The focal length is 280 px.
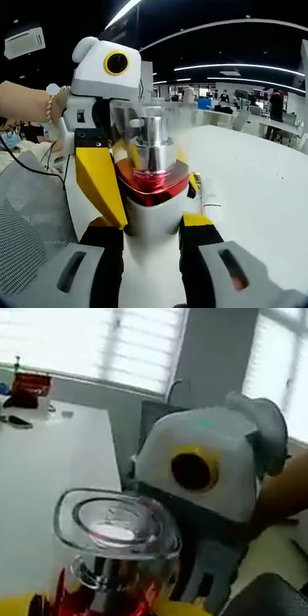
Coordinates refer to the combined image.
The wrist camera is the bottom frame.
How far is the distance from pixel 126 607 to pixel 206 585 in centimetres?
8.2

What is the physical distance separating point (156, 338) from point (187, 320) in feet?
1.073

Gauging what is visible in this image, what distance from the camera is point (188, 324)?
2248mm

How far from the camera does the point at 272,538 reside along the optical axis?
2.526 metres

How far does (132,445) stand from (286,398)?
172.7 cm

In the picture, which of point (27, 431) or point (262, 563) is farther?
point (262, 563)

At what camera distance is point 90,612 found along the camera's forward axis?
3.23 inches

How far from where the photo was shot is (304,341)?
2.566m

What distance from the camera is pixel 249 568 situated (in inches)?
75.65

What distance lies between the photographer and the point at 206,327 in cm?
228.8

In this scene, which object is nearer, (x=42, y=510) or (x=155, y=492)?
(x=155, y=492)

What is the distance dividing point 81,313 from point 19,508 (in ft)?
7.058

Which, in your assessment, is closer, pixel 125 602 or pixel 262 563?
pixel 125 602

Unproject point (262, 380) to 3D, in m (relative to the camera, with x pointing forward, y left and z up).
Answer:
(2.583, -1.116, 0.808)

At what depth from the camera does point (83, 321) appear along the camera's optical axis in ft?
6.982

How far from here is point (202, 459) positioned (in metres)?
0.142

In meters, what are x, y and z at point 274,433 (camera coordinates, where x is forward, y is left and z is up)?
(0.151, -0.070, 0.017)
